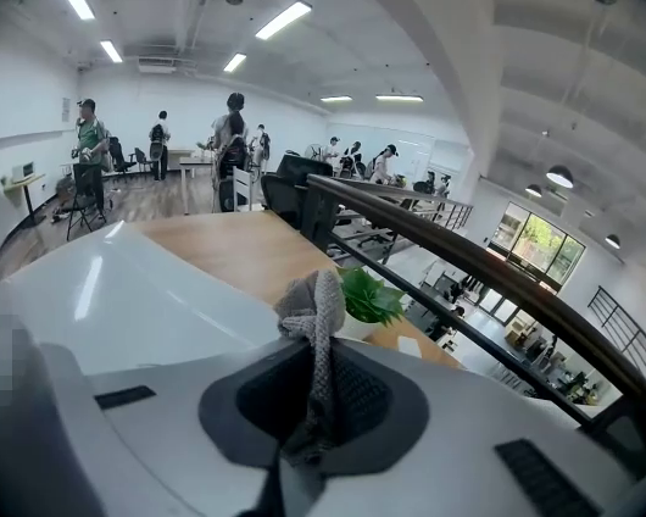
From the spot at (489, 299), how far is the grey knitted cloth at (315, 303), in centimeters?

Approximately 871.6 centimeters.

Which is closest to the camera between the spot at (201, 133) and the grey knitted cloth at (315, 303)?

The grey knitted cloth at (315, 303).

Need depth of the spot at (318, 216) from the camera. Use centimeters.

Approximately 102.6 centimeters.

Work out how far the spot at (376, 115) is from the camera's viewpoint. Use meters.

Approximately 4.453 meters.

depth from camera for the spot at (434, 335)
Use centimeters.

Approximately 385.1 centimeters.

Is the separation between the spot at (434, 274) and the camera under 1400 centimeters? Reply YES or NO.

YES.

